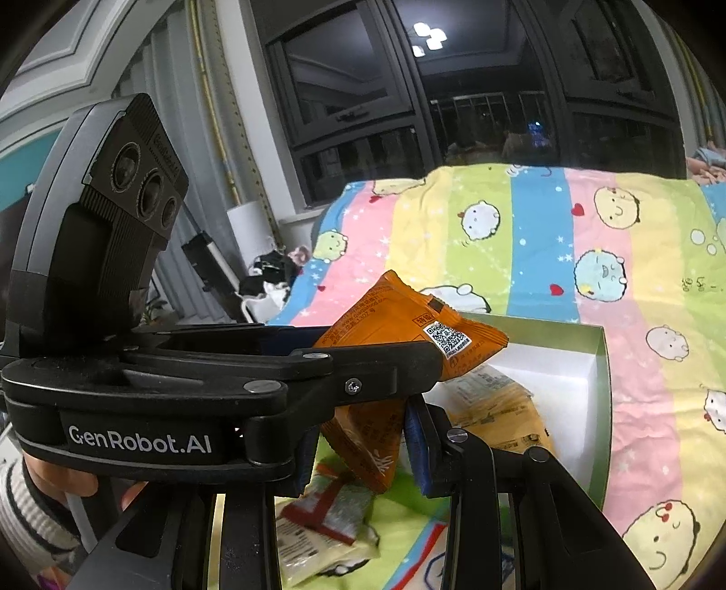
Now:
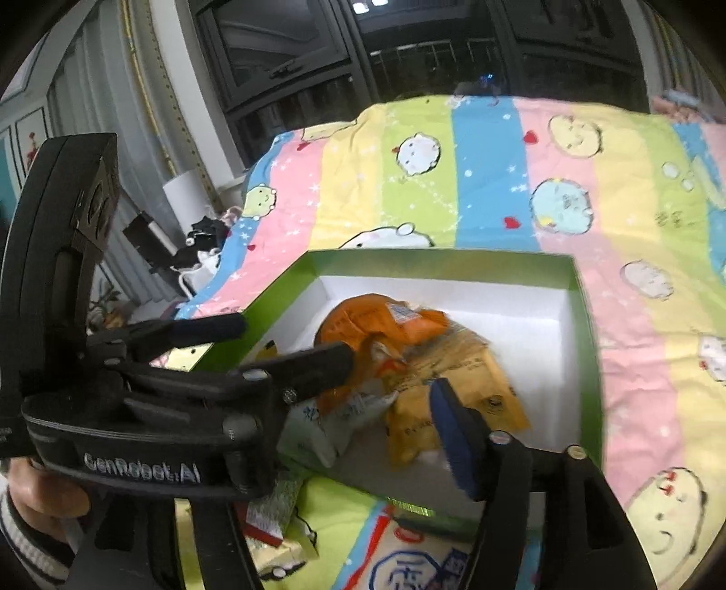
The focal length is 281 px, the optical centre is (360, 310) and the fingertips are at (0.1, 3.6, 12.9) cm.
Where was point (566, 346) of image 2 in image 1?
[590, 401]
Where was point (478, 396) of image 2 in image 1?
[521, 434]
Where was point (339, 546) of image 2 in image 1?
[399, 548]
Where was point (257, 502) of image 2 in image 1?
[336, 508]
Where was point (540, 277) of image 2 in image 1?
[574, 343]
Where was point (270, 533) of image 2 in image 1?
[345, 534]
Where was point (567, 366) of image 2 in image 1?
[590, 417]
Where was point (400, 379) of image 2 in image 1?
[464, 416]
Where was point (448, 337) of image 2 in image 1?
[502, 388]
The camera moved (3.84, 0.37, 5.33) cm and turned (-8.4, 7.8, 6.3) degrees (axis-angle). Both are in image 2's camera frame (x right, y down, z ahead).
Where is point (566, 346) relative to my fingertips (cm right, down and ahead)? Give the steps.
Match in image 1: (590, 401)
Lens distortion: too large to triangulate
Depth by eye ≈ 17.9 cm
Right of the camera ≈ 16.5 cm
Down from the camera ≈ 2.9 cm
Offset = (right, down, depth) − fingertips = (16.5, 2.9, 17.9) − (0.1, 3.6, 12.9) = (16.4, -0.7, 5.0) cm
If I closed now, would that point be between the fingertips? no
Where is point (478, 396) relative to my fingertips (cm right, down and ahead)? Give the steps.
Match in image 1: (521, 434)
Lens distortion: too large to triangulate
Depth by eye ≈ 15.8 cm
Right of the camera ≈ 7.3 cm
Down from the camera ≈ 5.4 cm
Offset = (right, down, depth) − fingertips = (7.3, 5.4, 15.8) − (0.1, 3.6, 12.9) = (7.2, 1.8, 2.9) cm
If I closed now, would that point be between the fingertips? no
